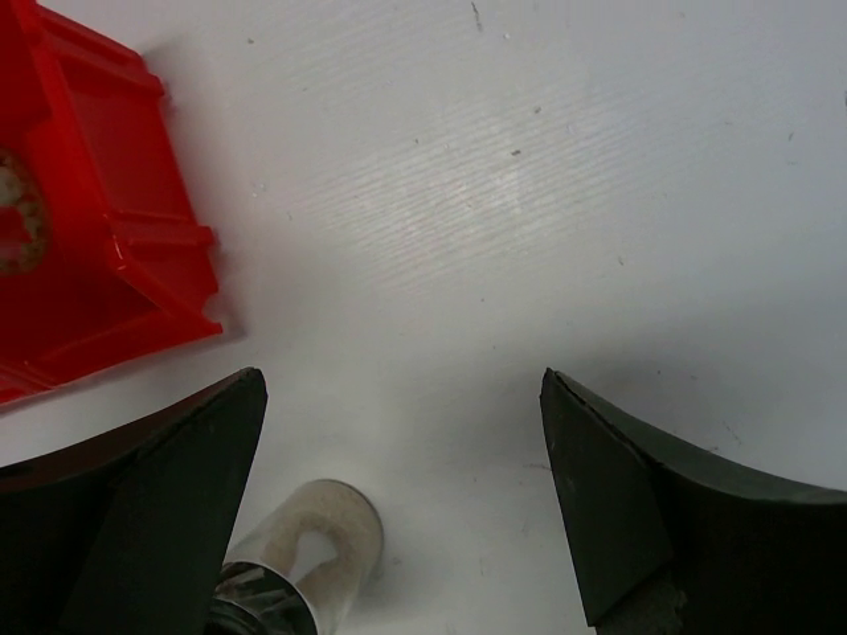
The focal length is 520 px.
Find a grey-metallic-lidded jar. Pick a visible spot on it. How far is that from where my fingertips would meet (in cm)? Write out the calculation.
Where the fingertips would meet: at (402, 383), depth ≈ 14.9 cm
Grey-metallic-lidded jar: at (293, 578), depth ≈ 21.9 cm
Forward = object depth - fingertip depth = 21.9 - 14.9 = 7.0 cm
Right of the fingertips ≈ -4.9 cm
Down from the fingertips ≈ 9.1 cm
Distance = √(forward² + right² + down²) = √(7.0² + (-4.9)² + 9.1²) = 12.5 cm
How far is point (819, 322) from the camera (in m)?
0.233
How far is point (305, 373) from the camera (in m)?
0.298
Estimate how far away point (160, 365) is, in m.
0.321
